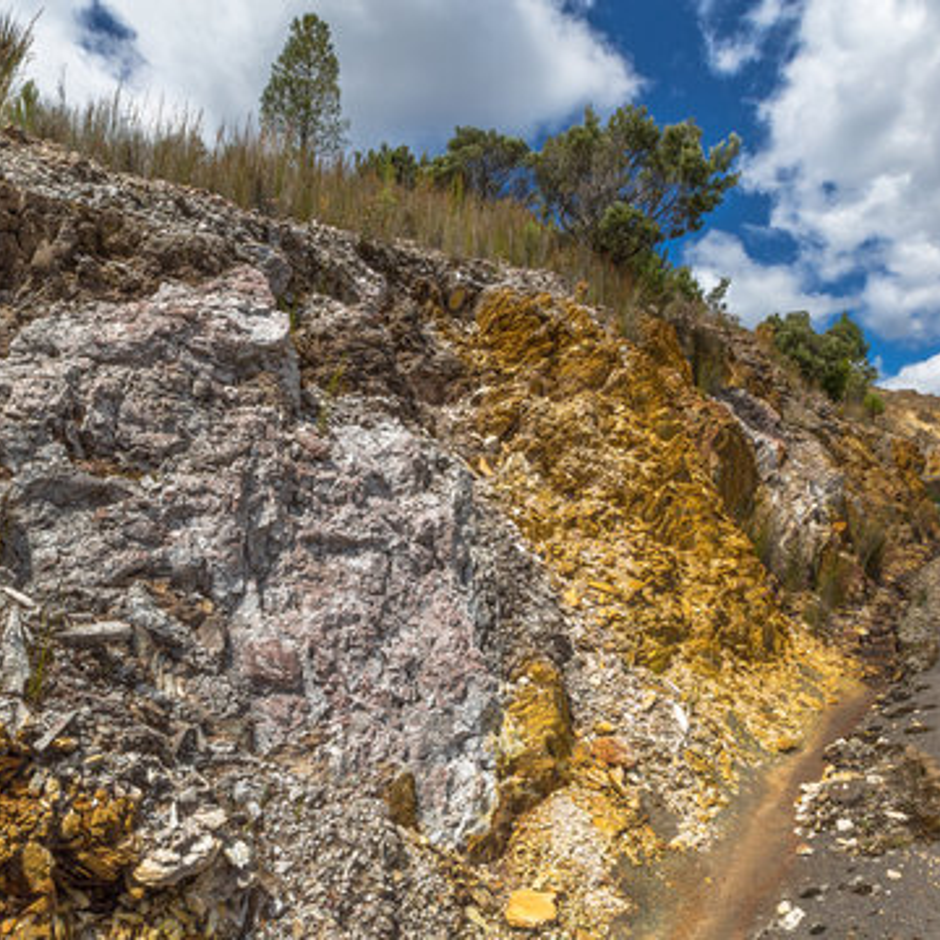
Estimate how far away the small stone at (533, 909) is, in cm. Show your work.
Endpoints: (503, 909), (557, 909)
Physical size: about 29.7 cm
Apparent size = 557 - 503 = 54 px
Focal length: about 650 px
Depth = focal length * physical size / apparent size = 650 * 29.7 / 54 = 357.5 cm
